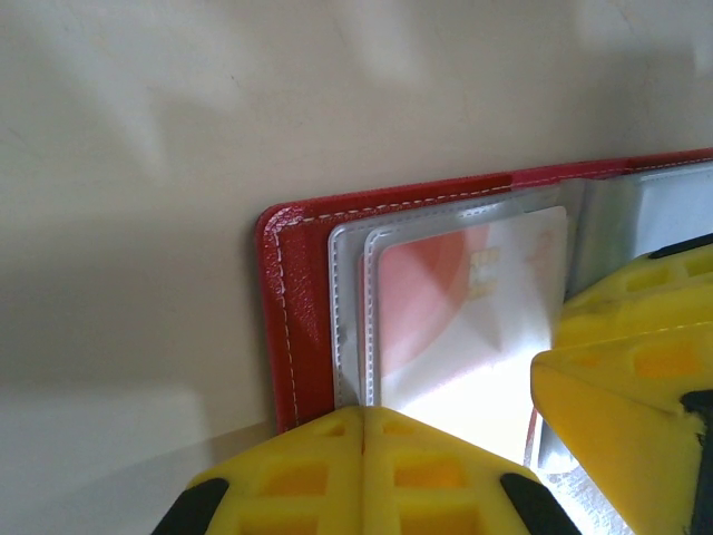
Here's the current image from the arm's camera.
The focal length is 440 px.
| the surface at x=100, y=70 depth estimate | 58 mm. |
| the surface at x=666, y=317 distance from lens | 98 mm. |
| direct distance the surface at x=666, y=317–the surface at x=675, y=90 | 67 mm. |
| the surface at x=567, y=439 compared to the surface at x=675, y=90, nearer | The surface at x=567, y=439. |
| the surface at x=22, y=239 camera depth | 60 mm. |
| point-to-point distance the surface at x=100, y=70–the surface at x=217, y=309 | 40 mm. |
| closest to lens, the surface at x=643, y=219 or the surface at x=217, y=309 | The surface at x=217, y=309. |
